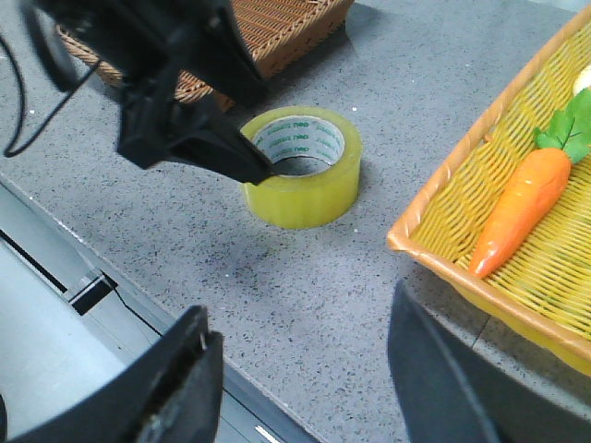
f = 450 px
### From the camera's view, which side of the toy carrot faces away from the yellow tape roll, left or right, so a sideways reach there won't hit the yellow tape roll?
right

### Which horizontal direction in the camera image points from the toy carrot toward the yellow tape roll: left or right?
left

